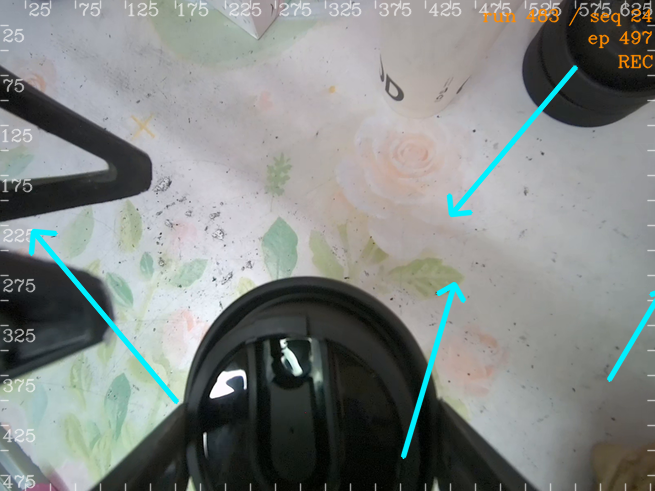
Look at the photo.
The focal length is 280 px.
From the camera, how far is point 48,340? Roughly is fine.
approx. 60 millimeters
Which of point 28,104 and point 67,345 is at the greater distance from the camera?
point 28,104
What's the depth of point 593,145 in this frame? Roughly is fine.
approx. 217 millimeters
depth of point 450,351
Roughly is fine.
approx. 201 millimeters
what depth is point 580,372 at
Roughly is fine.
approx. 195 millimeters
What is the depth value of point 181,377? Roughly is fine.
approx. 209 millimeters
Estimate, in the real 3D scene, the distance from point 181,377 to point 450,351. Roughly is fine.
approx. 206 millimeters
